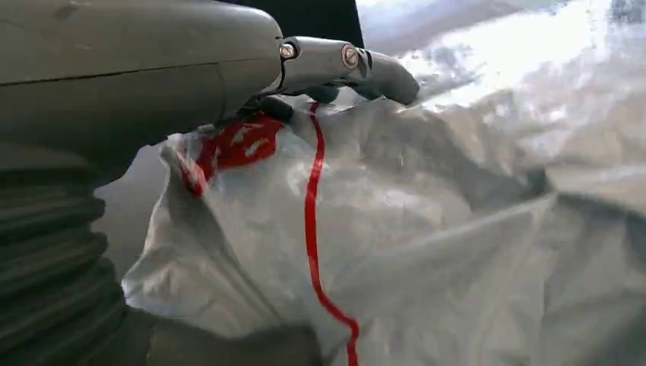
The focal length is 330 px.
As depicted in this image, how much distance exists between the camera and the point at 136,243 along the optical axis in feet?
0.716
